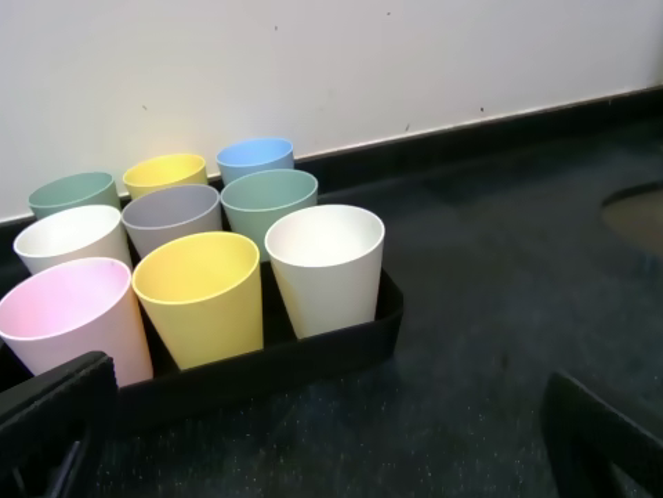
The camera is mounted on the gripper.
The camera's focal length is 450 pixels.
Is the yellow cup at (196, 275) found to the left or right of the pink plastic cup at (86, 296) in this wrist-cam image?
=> right
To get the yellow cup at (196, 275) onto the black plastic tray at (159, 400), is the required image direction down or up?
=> down
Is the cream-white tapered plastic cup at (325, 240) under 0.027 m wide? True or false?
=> False.
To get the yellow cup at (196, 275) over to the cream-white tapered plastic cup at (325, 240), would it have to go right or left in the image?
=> right
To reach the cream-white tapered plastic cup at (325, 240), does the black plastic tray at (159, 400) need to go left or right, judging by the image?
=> right
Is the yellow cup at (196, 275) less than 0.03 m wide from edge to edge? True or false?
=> False.
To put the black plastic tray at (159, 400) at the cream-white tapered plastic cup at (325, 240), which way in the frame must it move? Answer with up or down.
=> up
